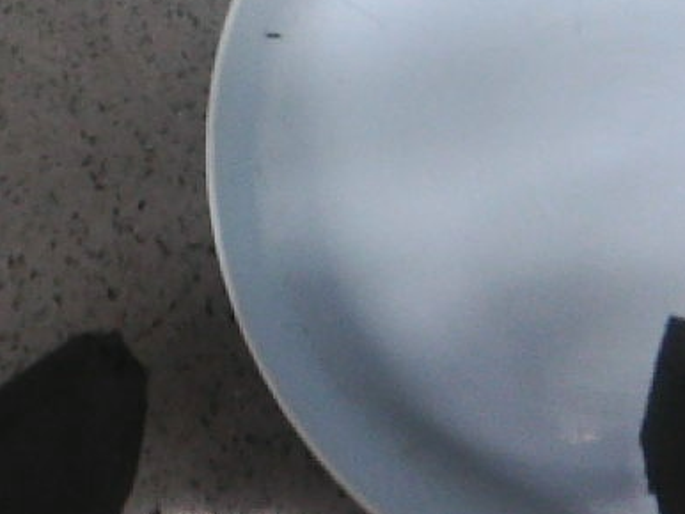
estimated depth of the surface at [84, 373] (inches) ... 3.9
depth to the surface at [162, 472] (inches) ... 7.3
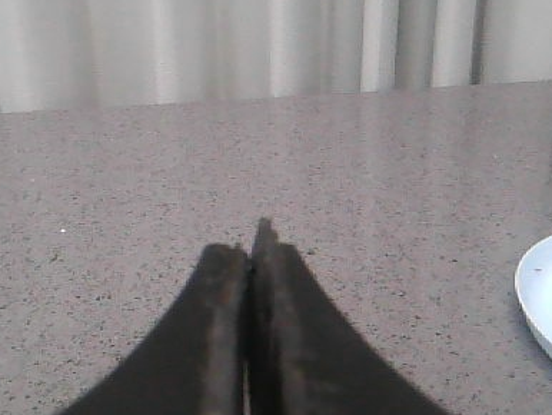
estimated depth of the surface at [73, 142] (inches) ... 27.3
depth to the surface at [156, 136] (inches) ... 27.6
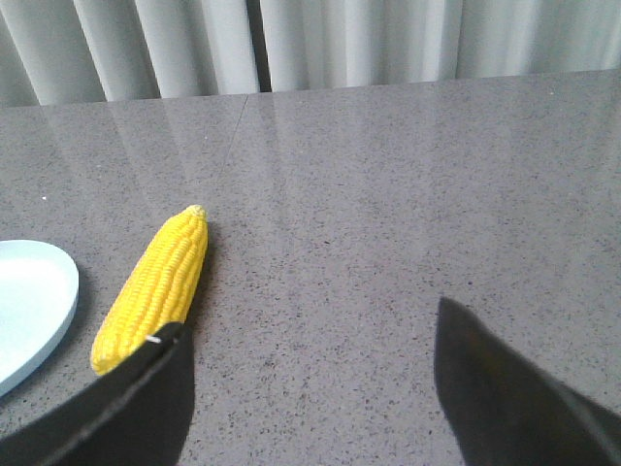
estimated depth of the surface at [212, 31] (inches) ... 27.0
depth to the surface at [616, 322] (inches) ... 13.2
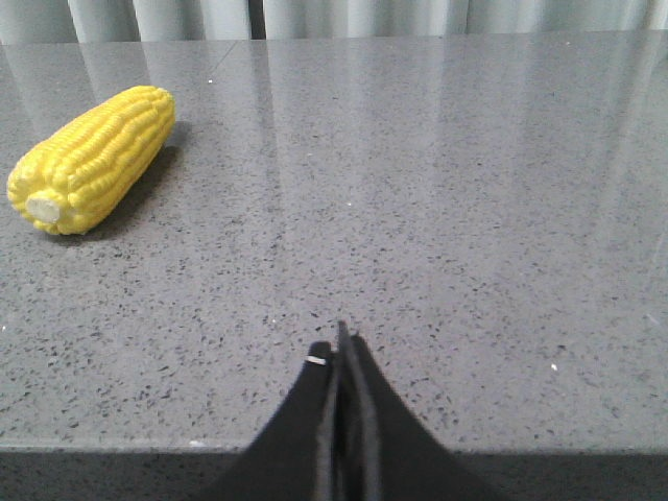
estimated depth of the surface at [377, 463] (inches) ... 2.7
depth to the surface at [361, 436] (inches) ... 3.0
